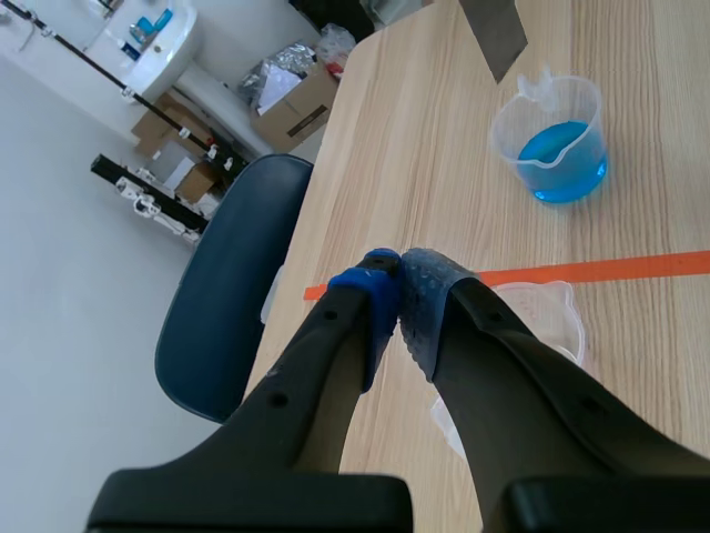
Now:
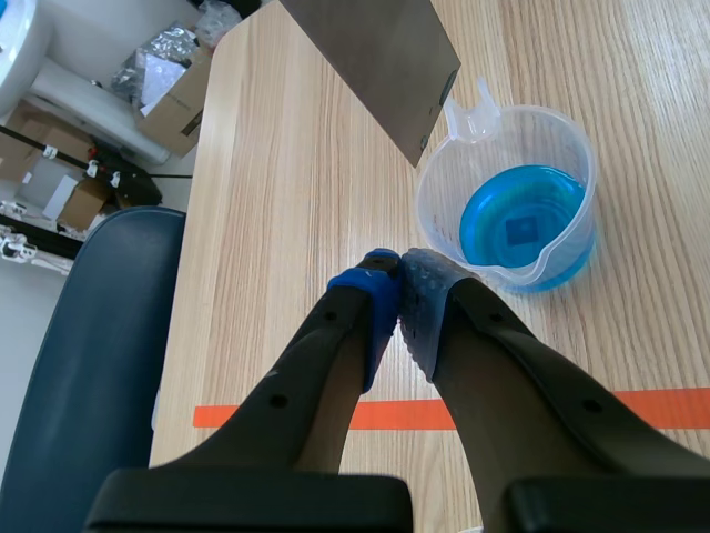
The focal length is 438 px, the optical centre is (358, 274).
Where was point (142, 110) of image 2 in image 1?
[259, 110]
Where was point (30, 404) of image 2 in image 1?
[188, 275]
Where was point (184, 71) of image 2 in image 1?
[300, 81]
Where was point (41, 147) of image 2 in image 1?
[178, 127]
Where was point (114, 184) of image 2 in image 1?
[227, 168]
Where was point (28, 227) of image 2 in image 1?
[155, 191]
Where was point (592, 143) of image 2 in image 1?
[618, 116]
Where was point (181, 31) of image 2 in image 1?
[303, 48]
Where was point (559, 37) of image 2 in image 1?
[609, 50]
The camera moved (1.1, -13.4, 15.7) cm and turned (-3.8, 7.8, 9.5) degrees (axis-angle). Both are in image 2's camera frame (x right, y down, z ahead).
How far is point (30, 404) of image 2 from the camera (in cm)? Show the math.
Match in image 1: (188, 275)
Lens distortion: small
Without the rotation = (188, 275) rotated by (3.8, -7.8, -9.5) degrees = (116, 280)
Parallax in y = 280 - 404 = -124 px
Pixels from centre = 280 - 274 = 6 px
Depth = (focal length * move down - pixels from centre * move ahead) / parallax = (438 * (-13.4) - 6 * 15.7) / (-124) = (-5869.2 - 94.2) / (-124) = -5963.4 / (-124) = 48.1 cm
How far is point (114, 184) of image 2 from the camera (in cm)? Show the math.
Match in image 1: (227, 168)
Lens distortion: small
Without the rotation = (227, 168) rotated by (3.8, -7.8, -9.5) degrees = (136, 160)
Parallax in y = 160 - 184 = -24 px
Pixels from centre = 160 - 274 = -114 px
Depth = (focal length * move down - pixels from centre * move ahead) / parallax = (438 * (-13.4) - (-114) * 15.7) / (-24) = (-5869.2 - (-1789.8)) / (-24) = -4079.4 / (-24) = 170.0 cm
